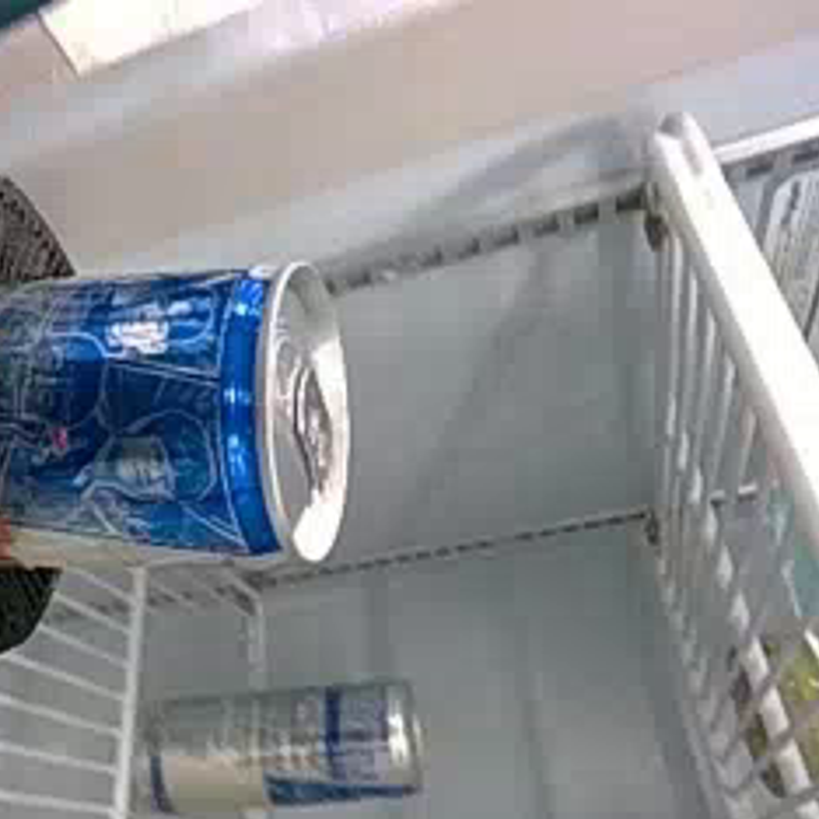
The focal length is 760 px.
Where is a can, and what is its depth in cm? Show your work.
Pixel: (1, 425)
Edge pixels: (12, 289), (15, 558)
Span in pixels = √((15 − 12)² + (558 − 289)²) = 269 px
Physical span ≈ 5.0 cm
Distance = focal length × physical span / span in pixels = 760 × 5.0 / 269 = 14.1 cm
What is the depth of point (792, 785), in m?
0.261
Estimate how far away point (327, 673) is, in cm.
53.7
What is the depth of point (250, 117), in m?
0.241
